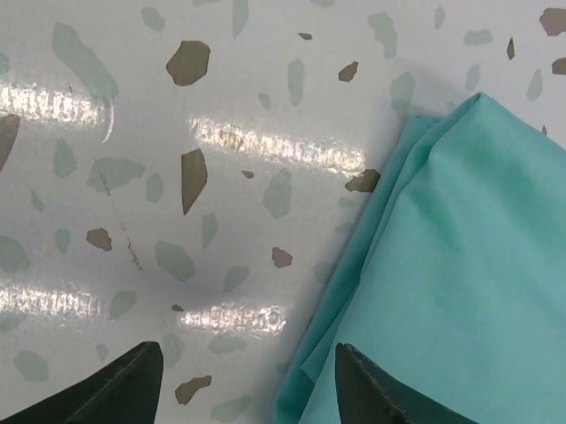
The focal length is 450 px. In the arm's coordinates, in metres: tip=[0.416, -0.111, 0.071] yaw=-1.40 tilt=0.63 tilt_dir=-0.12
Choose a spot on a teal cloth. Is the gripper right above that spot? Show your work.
Teal cloth: pixel (481, 279)
Where the gripper would land: (225, 300)
Gap right in the image ≈ 0.117 m
Gap up in the image ≈ 0.010 m
Image right, in the arm's axes = (cos(yaw), sin(yaw)) = (cos(-1.40), sin(-1.40)) = (0.170, -0.985)
Image up, in the arm's axes = (-sin(yaw), cos(yaw)) = (0.985, 0.170)
Move = gap right × image right + gap up × image up = 0.117 × (0.170, -0.985) + 0.010 × (0.985, 0.170) = (0.030, -0.114) m
New position = tip + move = (0.416, -0.111) + (0.030, -0.114) = (0.446, -0.225) m
Distance to move = √(0.030² + (-0.114)²) = 0.118 m
Lined up (within 0.02 m)? 0.118 ≥ 0.02, so no
